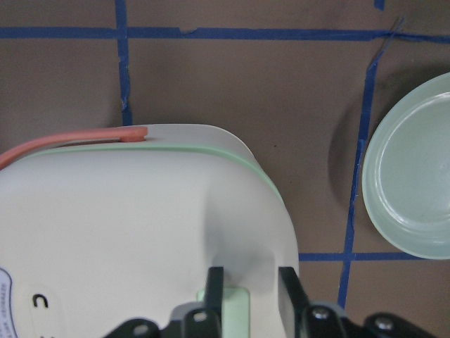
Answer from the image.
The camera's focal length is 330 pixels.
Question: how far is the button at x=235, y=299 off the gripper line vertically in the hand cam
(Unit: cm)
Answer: 0.9 centimeters down

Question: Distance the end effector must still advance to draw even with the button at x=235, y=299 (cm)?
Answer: 0.7 centimeters

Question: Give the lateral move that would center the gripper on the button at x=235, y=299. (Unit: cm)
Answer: 0.7 centimeters left

